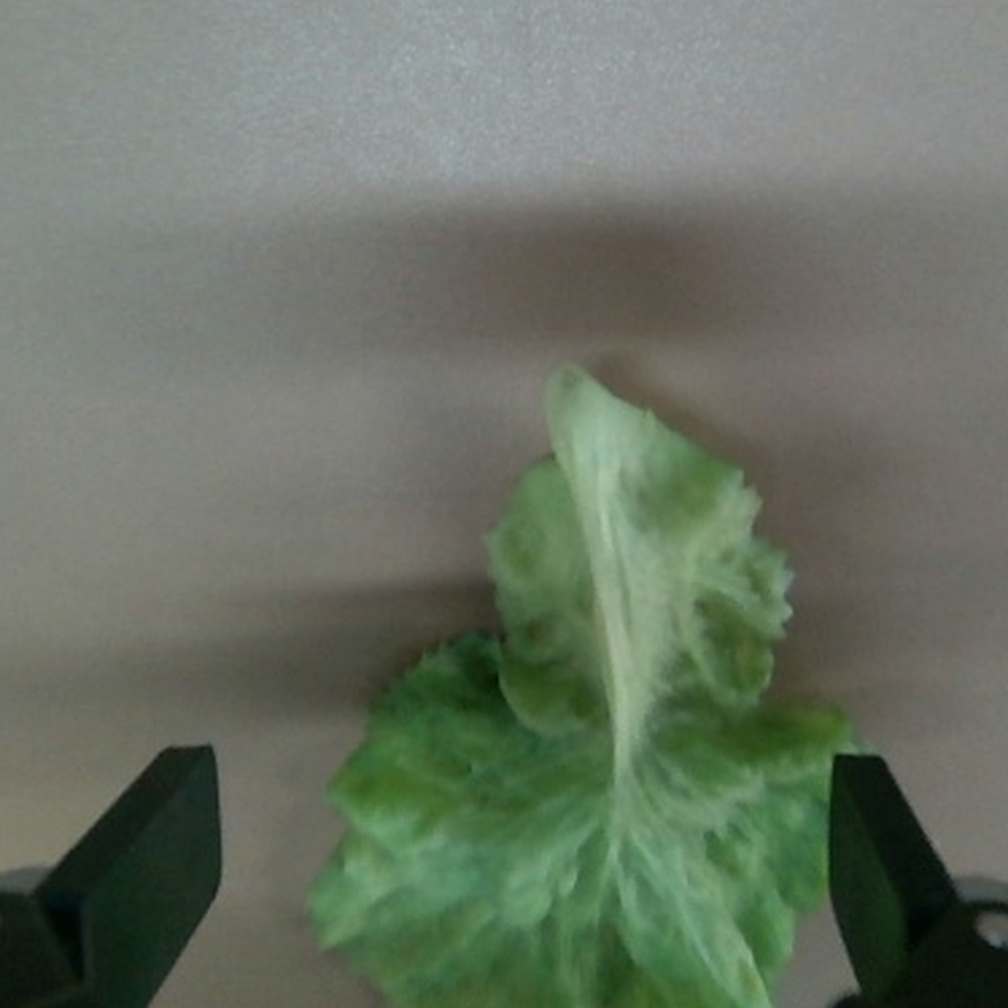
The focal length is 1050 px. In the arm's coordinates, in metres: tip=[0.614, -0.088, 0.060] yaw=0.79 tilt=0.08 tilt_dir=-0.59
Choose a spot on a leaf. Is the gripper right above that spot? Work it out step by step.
Leaf: at (580, 855)
Spot straight below the gripper: (543, 640)
Offset right in the picture ≈ 0.007 m
Offset up in the picture ≈ -0.047 m
Picture right, in the arm's axes = (cos(yaw), sin(yaw)) = (cos(0.79), sin(0.79)) = (0.704, 0.710)
Picture up, in the arm's axes = (-sin(yaw), cos(yaw)) = (-0.710, 0.704)
Move = offset right · picture right + offset up · picture up = 0.007 · (0.704, 0.710) + (-0.047) · (-0.710, 0.704) = (0.038, -0.028) m
New position = tip + move = (0.614, -0.088) + (0.038, -0.028) = (0.652, -0.116) m
Distance to move = √(0.038² + (-0.028)²) = 0.047 m
Lined up (within 0.02 m)? 0.047 ≥ 0.02, so no
